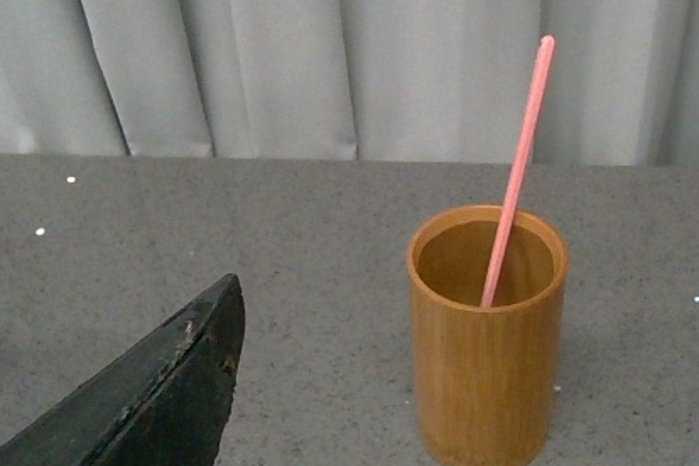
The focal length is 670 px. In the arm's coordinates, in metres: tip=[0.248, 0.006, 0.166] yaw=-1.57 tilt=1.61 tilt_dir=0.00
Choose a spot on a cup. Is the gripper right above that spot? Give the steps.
Cup: pixel (482, 360)
Spot straight below the gripper: below the image
Offset right in the image ≈ 0.001 m
Offset up in the image ≈ 0.159 m
Image right, in the arm's axes = (cos(yaw), sin(yaw)) = (cos(-1.57), sin(-1.57)) = (0.001, -1.000)
Image up, in the arm's axes = (-sin(yaw), cos(yaw)) = (1.000, 0.001)
Move = offset right × image right + offset up × image up = 0.001 × (0.001, -1.000) + 0.159 × (1.000, 0.001) = (0.159, -0.001) m
Goal = tip + move = (0.248, 0.006) + (0.159, -0.001) = (0.407, 0.005) m
Distance to move = √(0.159² + (-0.001)²) = 0.159 m
Lined up (within 0.02 m)? 0.159 ≥ 0.02, so no
